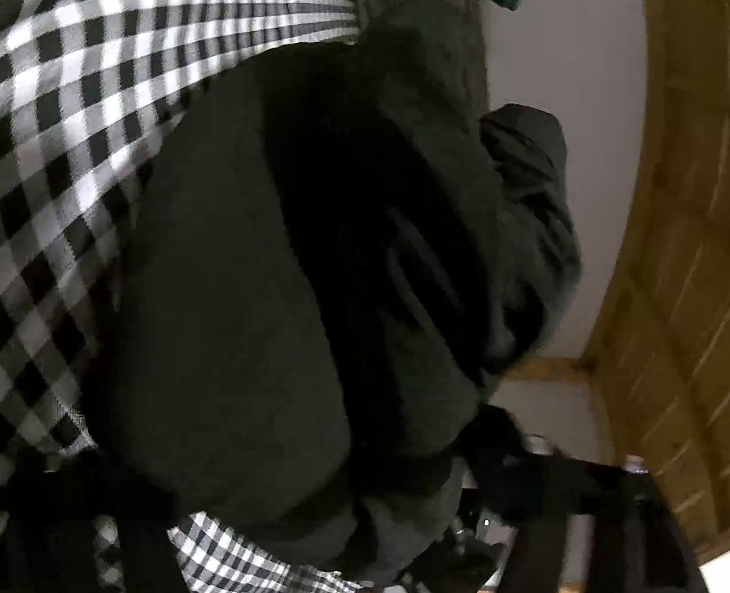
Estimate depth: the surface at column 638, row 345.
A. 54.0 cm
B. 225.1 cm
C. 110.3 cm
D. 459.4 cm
C
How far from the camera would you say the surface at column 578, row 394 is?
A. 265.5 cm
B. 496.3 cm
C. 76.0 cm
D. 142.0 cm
D
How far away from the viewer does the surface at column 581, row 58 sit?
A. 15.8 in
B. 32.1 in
B
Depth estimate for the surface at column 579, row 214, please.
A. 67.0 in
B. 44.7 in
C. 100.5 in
B
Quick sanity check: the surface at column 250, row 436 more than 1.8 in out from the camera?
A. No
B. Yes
B
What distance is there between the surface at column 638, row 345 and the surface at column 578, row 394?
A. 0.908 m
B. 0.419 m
B
